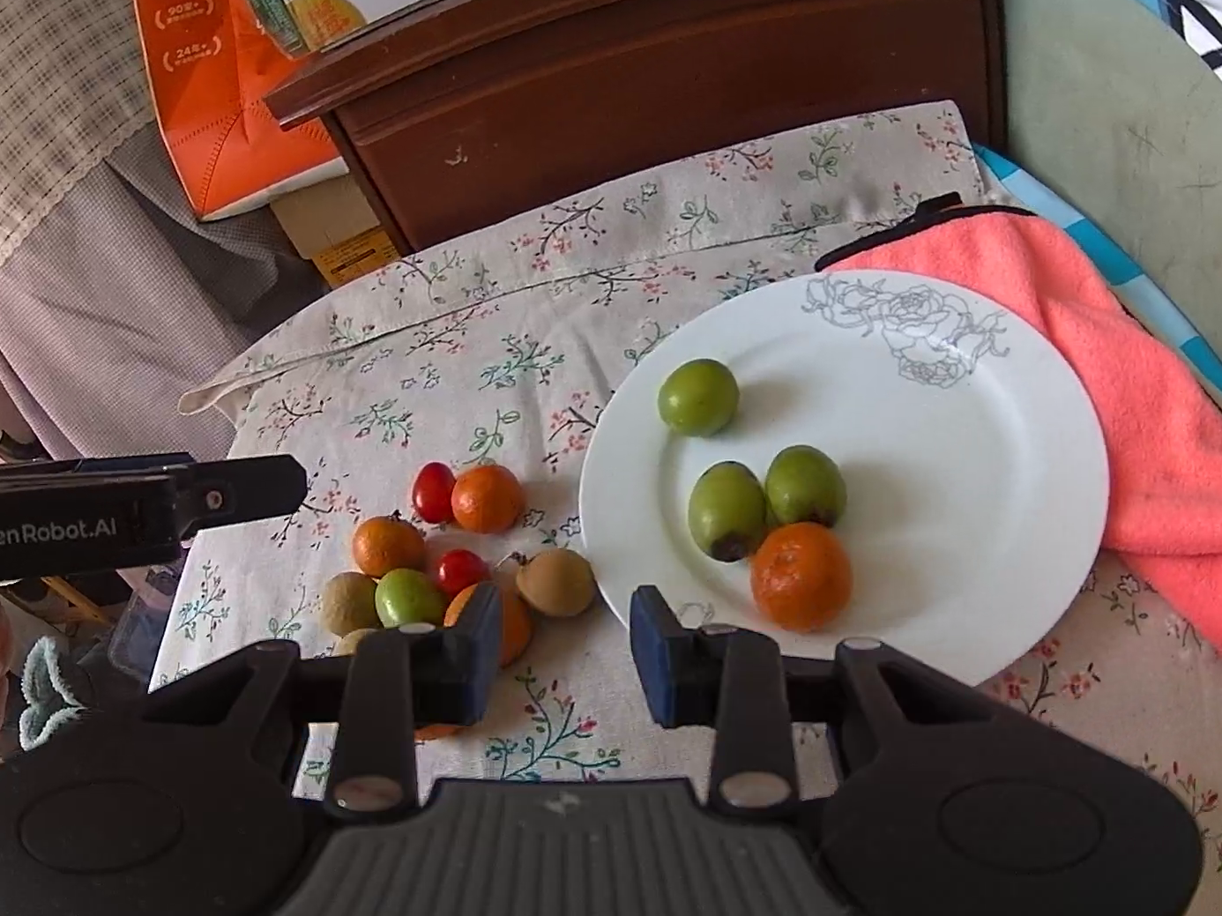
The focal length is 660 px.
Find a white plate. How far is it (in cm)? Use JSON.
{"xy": [958, 428], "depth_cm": 21.6}
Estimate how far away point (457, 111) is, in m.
0.37
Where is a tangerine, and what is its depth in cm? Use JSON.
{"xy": [385, 543], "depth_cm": 26.1}
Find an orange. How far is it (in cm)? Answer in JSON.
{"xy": [801, 575], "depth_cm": 18.0}
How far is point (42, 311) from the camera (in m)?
0.46
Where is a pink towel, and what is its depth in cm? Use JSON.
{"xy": [1008, 260], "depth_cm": 23.3}
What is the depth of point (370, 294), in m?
0.42
